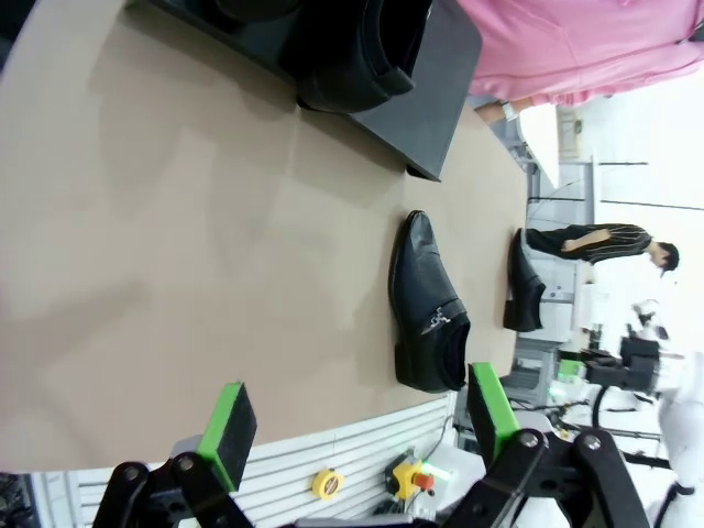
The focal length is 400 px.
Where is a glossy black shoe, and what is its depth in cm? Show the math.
Location: (429, 310)
Edge pixels: (420, 212), (437, 391)
Span in the image = √((437 − 420)² + (391 − 212)²) = 180 px
Real span ≈ 26.7 cm
Depth = focal length × real span / span in the image = 400 × 26.7 / 180 = 59.3 cm
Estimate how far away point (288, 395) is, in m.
0.433
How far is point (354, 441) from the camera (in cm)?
76.3
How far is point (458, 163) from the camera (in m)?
0.733
